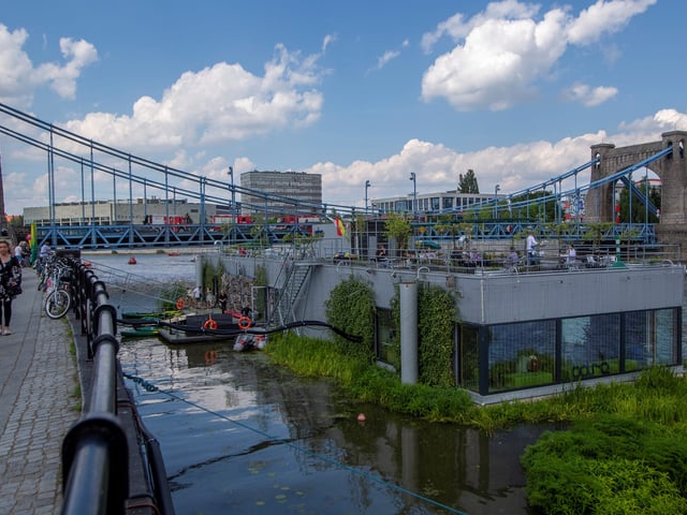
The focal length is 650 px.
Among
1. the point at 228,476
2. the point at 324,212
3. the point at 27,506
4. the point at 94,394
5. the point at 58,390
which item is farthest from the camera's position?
the point at 324,212

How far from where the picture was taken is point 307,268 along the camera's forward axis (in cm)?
2551

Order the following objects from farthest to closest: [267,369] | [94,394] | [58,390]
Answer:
1. [267,369]
2. [58,390]
3. [94,394]

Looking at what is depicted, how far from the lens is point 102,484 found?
4.46 ft

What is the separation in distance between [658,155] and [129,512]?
85589mm

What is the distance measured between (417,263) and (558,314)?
15.1 ft

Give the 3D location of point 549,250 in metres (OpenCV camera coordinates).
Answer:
(6.54, -0.22, 20.34)

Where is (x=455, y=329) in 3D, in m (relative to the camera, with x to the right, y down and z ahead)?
(3.04, 1.96, 17.43)

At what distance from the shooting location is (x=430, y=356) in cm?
1775

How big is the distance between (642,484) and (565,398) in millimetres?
5841

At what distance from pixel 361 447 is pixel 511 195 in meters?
55.6

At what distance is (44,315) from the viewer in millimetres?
19154

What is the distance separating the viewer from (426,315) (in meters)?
17.9

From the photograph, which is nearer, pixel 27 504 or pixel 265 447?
pixel 27 504

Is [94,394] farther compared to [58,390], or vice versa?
[58,390]

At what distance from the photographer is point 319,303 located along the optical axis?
25.0 metres

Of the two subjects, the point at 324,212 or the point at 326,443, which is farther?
the point at 324,212

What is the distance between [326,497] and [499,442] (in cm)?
466

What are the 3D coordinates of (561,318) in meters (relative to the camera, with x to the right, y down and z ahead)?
(6.04, 1.68, 17.66)

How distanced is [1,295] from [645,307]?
1756 centimetres

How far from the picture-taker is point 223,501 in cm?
1222

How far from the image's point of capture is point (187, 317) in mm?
32690

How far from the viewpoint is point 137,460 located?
422 cm
